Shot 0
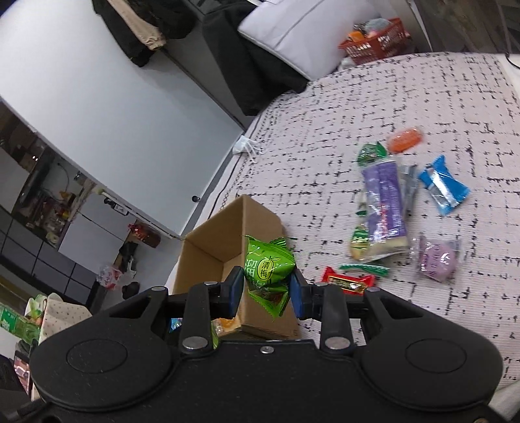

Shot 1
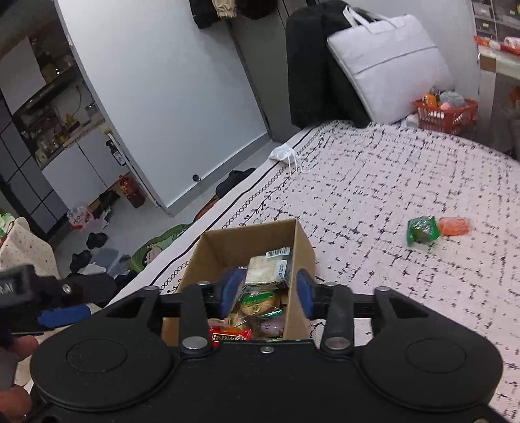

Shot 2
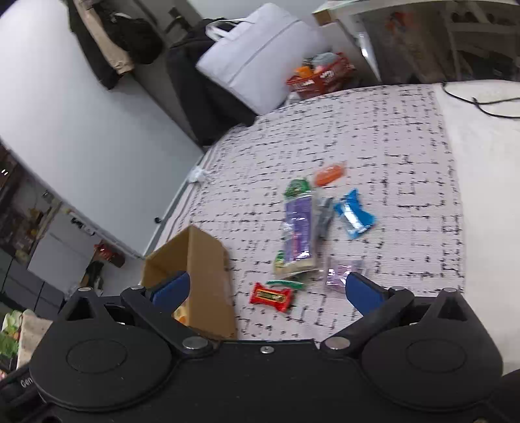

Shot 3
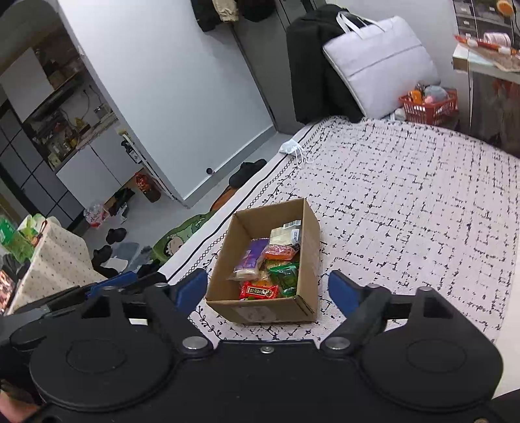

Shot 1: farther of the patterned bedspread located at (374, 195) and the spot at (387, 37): spot at (387, 37)
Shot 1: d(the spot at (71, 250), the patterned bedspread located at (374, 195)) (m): 2.353
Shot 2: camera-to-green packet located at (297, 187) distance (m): 0.393
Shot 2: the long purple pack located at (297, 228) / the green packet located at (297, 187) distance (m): 0.099
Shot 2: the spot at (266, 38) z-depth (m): 0.611
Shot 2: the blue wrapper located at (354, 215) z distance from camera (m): 0.314
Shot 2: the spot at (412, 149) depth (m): 0.336
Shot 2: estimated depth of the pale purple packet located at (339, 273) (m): 0.279
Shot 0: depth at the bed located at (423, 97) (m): 0.313
